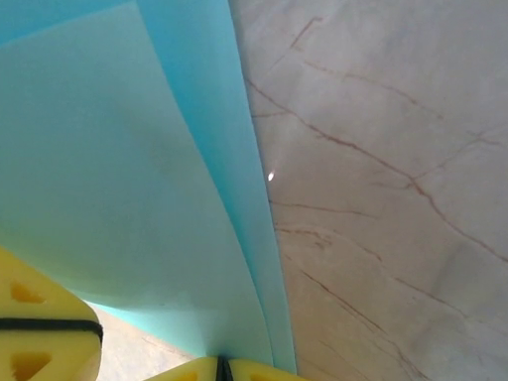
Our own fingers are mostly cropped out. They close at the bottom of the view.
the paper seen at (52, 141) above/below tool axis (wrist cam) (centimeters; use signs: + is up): 6
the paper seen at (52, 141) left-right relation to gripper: left
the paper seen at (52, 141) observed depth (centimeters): 7
